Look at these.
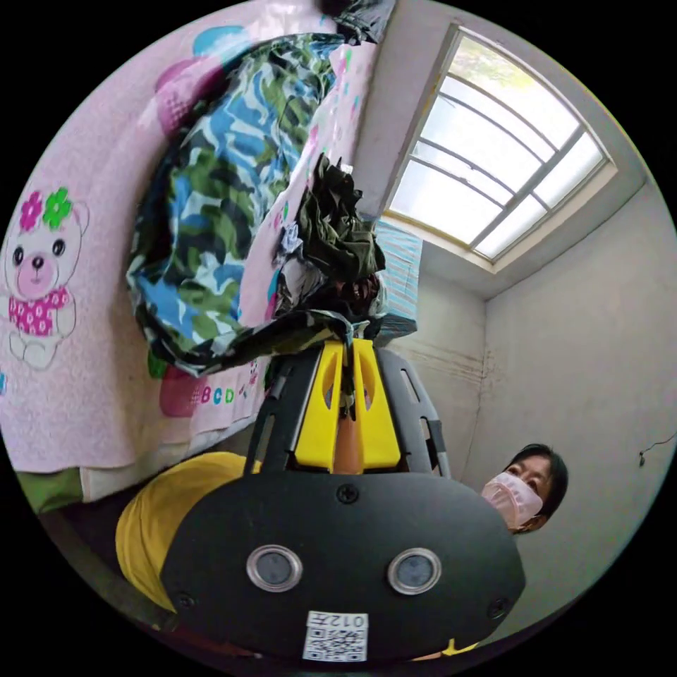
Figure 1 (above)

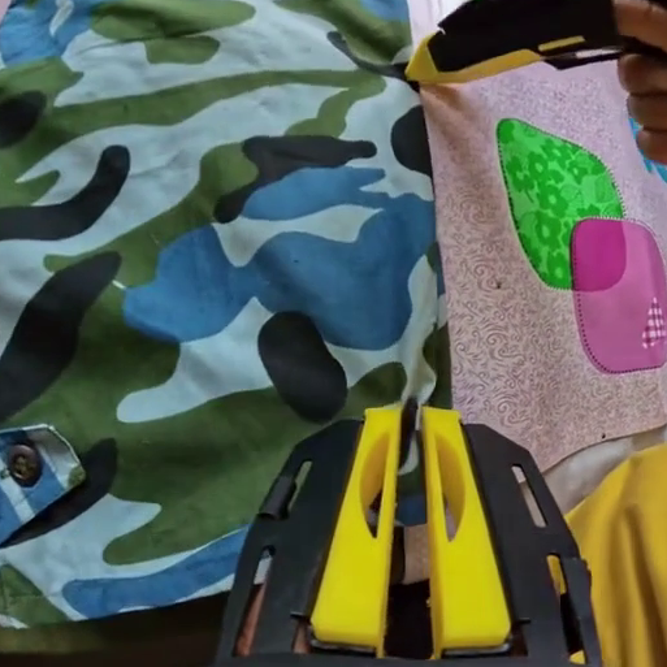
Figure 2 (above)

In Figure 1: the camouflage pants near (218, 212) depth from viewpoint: 21 cm
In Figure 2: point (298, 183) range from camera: 20 cm
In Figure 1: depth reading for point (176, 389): 24 cm
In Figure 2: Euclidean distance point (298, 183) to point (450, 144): 11 cm
